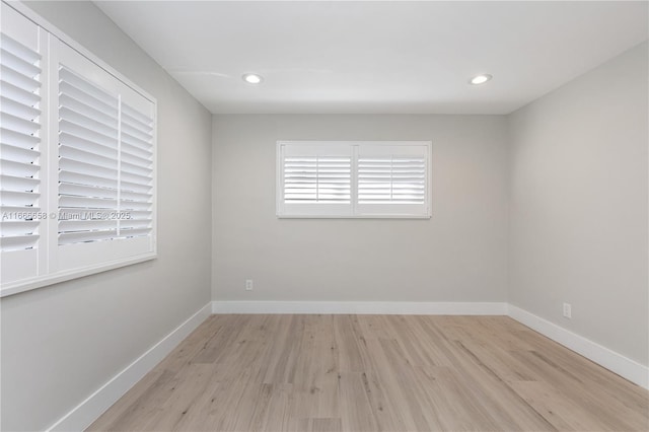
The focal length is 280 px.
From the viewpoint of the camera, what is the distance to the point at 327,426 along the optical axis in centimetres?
162

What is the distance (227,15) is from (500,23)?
5.74 ft

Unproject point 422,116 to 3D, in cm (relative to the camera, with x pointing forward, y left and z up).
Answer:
(349, -122, 125)

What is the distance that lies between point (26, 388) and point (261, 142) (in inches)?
112

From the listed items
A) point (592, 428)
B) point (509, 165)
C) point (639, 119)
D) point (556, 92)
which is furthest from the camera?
point (509, 165)

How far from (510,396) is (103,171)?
3039mm

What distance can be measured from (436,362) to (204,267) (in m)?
2.59

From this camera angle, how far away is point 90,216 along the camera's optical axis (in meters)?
1.64

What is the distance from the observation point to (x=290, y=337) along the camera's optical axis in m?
2.80

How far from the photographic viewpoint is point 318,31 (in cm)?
188

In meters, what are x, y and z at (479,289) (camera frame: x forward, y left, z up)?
(3.48, -1.93, -0.92)

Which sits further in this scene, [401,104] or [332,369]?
[401,104]

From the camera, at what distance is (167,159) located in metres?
2.47

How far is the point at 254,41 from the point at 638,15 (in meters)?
2.46

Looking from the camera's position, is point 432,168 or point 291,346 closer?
point 291,346

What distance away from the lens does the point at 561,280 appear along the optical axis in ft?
8.86

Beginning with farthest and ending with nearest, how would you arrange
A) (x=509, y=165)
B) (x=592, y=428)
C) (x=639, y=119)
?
1. (x=509, y=165)
2. (x=639, y=119)
3. (x=592, y=428)

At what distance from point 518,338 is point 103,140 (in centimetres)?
389

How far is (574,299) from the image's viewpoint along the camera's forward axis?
2557 mm

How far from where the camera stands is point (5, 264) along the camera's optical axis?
3.91ft

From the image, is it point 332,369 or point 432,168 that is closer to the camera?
point 332,369

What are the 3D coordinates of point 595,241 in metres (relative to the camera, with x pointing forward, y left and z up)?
(2.35, -2.28, -0.22)

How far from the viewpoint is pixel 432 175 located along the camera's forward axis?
11.4ft
